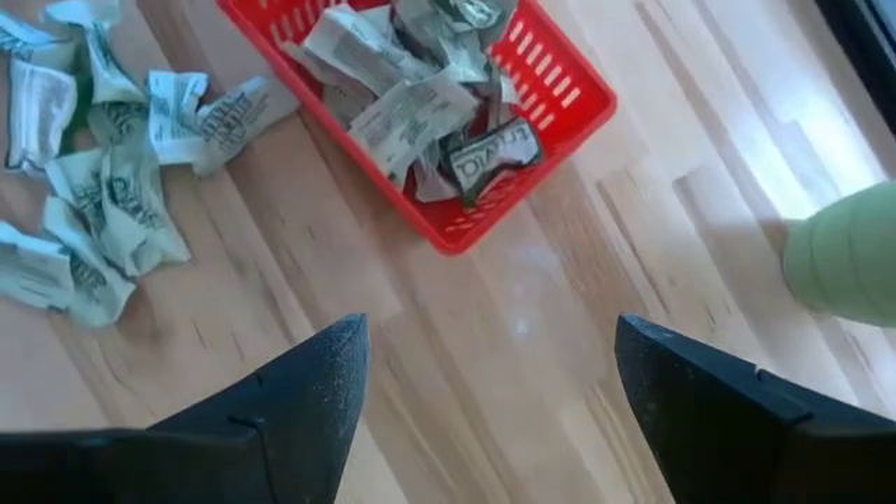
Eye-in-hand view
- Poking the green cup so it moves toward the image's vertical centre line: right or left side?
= right
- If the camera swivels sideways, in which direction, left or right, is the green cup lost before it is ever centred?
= left
